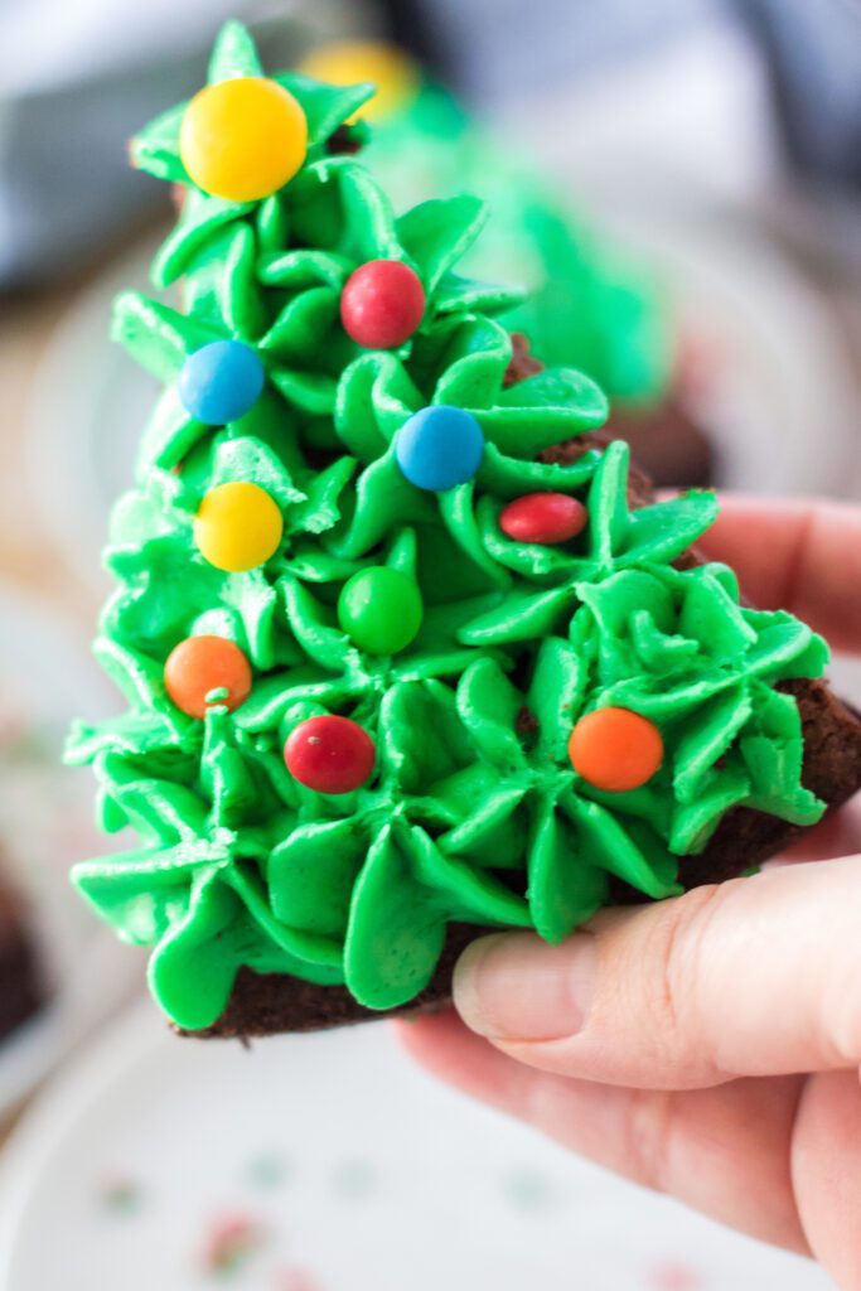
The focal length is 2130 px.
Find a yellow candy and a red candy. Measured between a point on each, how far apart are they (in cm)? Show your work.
Yellow candy: at (243, 139), depth ≈ 24.2 cm
Red candy: at (382, 304), depth ≈ 23.9 cm
Offset in the image plane ≈ 2.5 cm
Depth offset = 24.2 − 23.9 = 0.3 cm
Distance = √(offset in the image plane² + depth offset²) = √(2.5² + 0.3²) = 2.5 cm
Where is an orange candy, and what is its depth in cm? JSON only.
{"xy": [615, 749], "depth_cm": 22.5}
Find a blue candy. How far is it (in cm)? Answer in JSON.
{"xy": [439, 448], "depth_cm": 23.4}
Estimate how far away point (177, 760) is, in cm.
24.2
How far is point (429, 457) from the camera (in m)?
0.234
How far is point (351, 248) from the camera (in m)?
0.249
